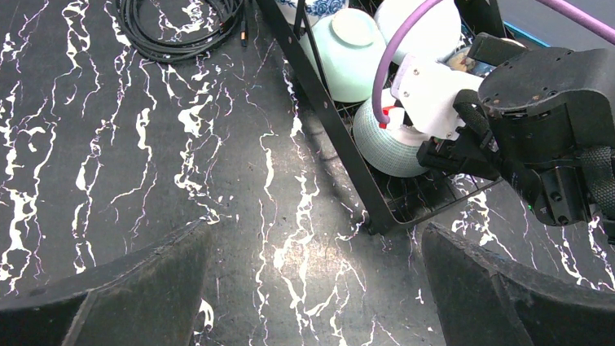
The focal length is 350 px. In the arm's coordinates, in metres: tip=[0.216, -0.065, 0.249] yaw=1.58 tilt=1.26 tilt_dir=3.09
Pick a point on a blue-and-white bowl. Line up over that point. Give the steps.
Blue-and-white bowl: at (319, 6)
Spot straight below the gripper: (278, 285)
Offset right in the image ≈ 0.031 m
Offset up in the image ≈ 0.332 m
Image right, in the arm's axes = (cos(yaw), sin(yaw)) = (cos(1.58), sin(1.58)) = (-0.009, 1.000)
Image up, in the arm's axes = (-sin(yaw), cos(yaw)) = (-1.000, -0.009)
Move = offset right * image right + offset up * image up = 0.031 * (-0.009, 1.000) + 0.332 * (-1.000, -0.009) = (-0.332, 0.028) m
New position = tip + move = (0.216, -0.065) + (-0.332, 0.028) = (-0.116, -0.037) m
Length of the move = sqrt((-0.332)^2 + 0.028^2) = 0.333 m
Lined up to begin with (within 0.02 m)? 0.333 >= 0.02, so no
